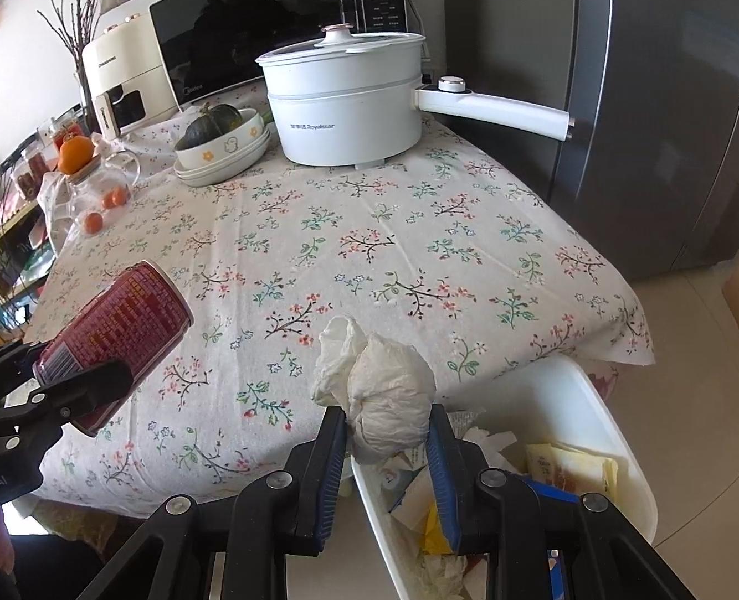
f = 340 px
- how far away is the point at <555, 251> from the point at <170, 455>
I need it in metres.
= 0.395
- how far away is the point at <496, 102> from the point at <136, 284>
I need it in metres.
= 0.419
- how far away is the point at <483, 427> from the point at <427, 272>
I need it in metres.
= 0.171
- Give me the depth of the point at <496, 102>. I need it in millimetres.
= 354
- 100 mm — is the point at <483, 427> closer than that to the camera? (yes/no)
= no
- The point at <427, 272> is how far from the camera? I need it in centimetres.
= 30.4
